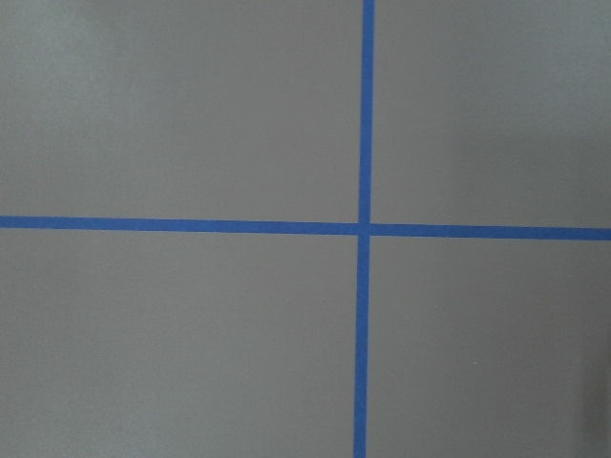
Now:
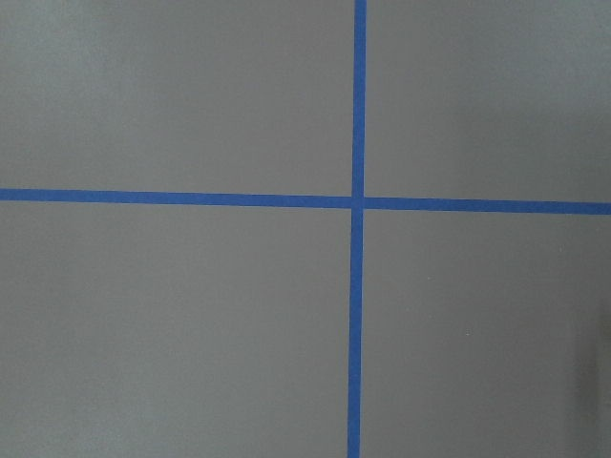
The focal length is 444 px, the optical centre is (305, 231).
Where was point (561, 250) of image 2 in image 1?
[570, 277]
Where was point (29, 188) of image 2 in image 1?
[34, 214]
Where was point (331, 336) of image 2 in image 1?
[338, 363]
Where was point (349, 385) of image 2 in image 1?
[356, 413]
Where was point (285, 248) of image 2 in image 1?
[292, 275]
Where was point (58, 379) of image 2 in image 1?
[64, 406]
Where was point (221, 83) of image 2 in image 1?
[226, 109]
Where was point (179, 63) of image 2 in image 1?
[184, 88]
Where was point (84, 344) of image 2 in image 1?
[90, 372]
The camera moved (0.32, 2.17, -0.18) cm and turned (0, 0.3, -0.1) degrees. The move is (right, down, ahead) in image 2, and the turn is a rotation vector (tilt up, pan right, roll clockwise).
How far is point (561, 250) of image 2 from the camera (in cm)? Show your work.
In image 1: (570, 277)
Lens distortion: small
Without the rotation = (570, 277) rotated by (0, -0.3, 0.1) degrees = (567, 277)
Shift in y = 277 - 250 = 27 px
Pixels from centre = 277 - 231 = 46 px
Depth = (focal length · move down - pixels from centre · move ahead) / shift = (444 · 2.17 - 46 · (-0.18)) / 27 = (963.48 - (-8.28)) / 27 = 971.76 / 27 = 36.0 cm
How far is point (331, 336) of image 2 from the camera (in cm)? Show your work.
In image 1: (338, 363)
Lens distortion: small
Without the rotation = (338, 363) rotated by (0, -0.3, 0.1) degrees = (335, 363)
Shift in y = 363 - 336 = 27 px
Pixels from centre = 363 - 231 = 132 px
Depth = (focal length · move down - pixels from centre · move ahead) / shift = (444 · 2.17 - 132 · (-0.18)) / 27 = (963.48 - (-23.76)) / 27 = 987.24 / 27 = 36.6 cm
